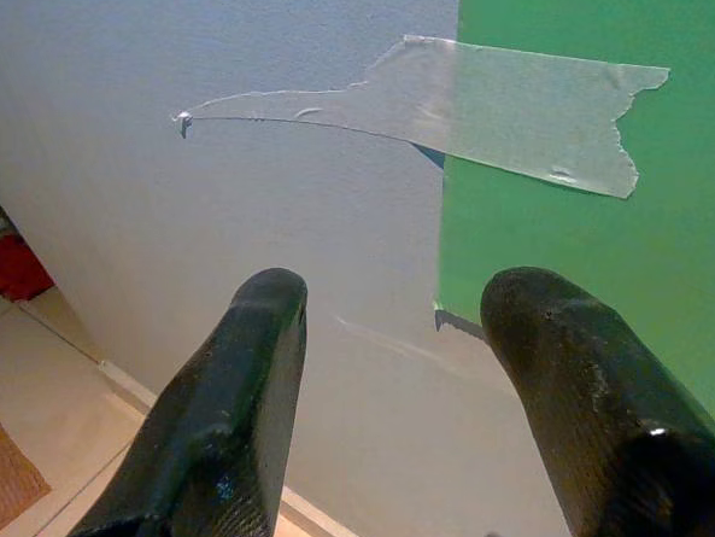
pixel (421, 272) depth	10.4 inches.
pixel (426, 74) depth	7.5 inches.
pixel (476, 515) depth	16.3 inches.
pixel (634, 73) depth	5.7 inches.
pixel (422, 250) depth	9.9 inches.
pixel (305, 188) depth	11.0 inches.
